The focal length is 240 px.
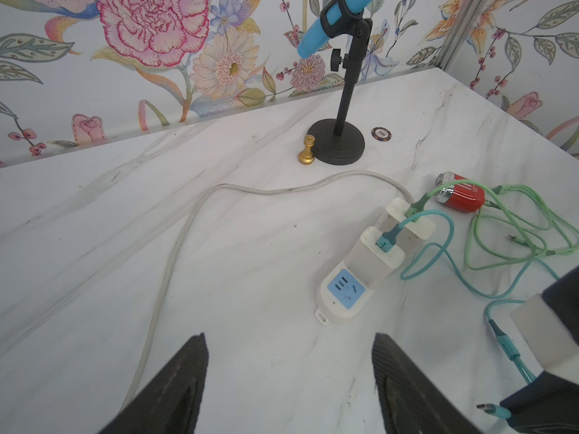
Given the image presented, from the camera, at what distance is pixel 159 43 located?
15.28 inches

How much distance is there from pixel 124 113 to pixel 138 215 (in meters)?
0.207

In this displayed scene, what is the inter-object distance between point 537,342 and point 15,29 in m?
0.583

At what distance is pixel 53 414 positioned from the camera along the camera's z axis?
23.2cm

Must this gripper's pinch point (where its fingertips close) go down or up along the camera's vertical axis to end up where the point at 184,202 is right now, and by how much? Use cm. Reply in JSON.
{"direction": "up", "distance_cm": 7.0}

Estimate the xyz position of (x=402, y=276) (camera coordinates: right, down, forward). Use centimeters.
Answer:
(15.3, 7.5, 33.1)

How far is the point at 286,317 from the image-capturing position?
293 mm

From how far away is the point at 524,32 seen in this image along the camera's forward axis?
0.563 meters

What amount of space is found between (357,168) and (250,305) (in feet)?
0.940

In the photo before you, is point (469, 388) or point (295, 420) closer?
point (295, 420)

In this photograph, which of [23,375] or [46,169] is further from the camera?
[46,169]

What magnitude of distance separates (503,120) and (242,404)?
73.8 centimetres

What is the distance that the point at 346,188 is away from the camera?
410 mm

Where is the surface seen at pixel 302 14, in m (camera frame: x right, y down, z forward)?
(0.025, -0.363, 0.456)

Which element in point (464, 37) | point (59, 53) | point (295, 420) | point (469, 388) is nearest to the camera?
point (295, 420)

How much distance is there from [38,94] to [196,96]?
229mm

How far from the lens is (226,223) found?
0.356 meters

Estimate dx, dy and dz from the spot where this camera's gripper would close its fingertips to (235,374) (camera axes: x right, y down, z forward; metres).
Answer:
(-0.057, 0.105, 0.162)

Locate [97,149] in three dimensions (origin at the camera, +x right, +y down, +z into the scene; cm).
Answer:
(-32.4, -10.7, 41.1)

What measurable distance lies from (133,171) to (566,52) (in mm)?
902

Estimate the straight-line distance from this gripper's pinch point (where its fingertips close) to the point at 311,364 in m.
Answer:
0.201

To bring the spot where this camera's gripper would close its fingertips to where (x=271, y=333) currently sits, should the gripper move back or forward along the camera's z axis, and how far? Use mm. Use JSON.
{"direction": "forward", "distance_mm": 185}

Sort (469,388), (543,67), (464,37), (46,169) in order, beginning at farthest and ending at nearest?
1. (464,37)
2. (543,67)
3. (46,169)
4. (469,388)

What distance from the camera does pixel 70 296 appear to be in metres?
0.287

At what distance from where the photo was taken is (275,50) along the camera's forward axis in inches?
18.93

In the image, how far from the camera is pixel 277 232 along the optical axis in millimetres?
354

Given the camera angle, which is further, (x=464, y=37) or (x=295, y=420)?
(x=464, y=37)
